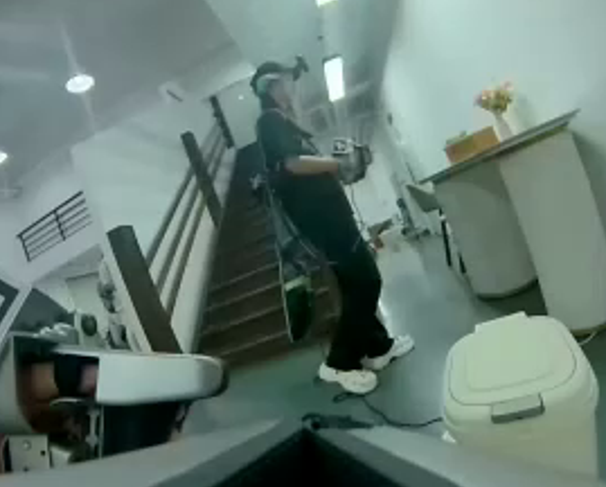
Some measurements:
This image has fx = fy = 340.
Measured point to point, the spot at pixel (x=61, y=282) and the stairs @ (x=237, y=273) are 5.76m apart.
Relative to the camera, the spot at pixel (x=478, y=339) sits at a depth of 0.58m.
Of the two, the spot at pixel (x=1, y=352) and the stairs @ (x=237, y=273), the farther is the stairs @ (x=237, y=273).
